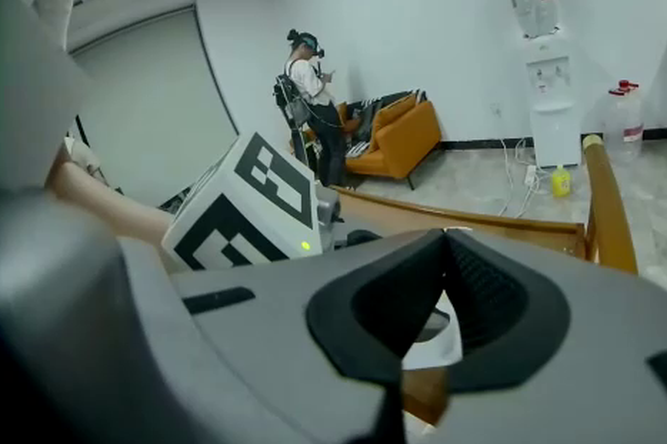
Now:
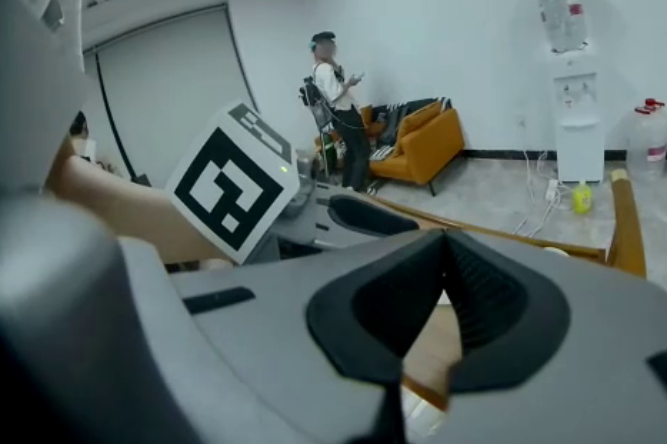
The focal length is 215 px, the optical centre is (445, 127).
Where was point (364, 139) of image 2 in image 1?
[341, 136]
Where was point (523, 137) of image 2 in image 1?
[499, 125]
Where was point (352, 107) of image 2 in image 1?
[330, 103]
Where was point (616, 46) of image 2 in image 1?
[587, 30]
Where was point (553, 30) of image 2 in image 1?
[524, 16]
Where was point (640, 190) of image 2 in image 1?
[619, 171]
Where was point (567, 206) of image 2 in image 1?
[547, 190]
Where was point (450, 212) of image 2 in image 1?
[430, 202]
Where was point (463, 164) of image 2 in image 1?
[441, 157]
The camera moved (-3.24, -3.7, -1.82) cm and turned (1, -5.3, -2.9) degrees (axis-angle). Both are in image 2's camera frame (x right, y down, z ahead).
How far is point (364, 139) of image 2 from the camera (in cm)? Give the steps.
Match in image 1: (341, 136)
Lens distortion: small
Without the rotation = (341, 136) rotated by (-1, 5.3, 2.9) degrees = (364, 135)
Disparity in y = 135 - 139 = -4 px, too small to triangulate
Depth by eye: about 181.2 cm
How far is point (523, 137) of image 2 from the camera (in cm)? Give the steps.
Match in image 1: (499, 125)
Lens distortion: small
Without the rotation = (499, 125) rotated by (-1, 5.3, 2.9) degrees = (521, 132)
Disparity in y = 132 - 137 = -5 px, too small to triangulate
Depth by eye: about 168.9 cm
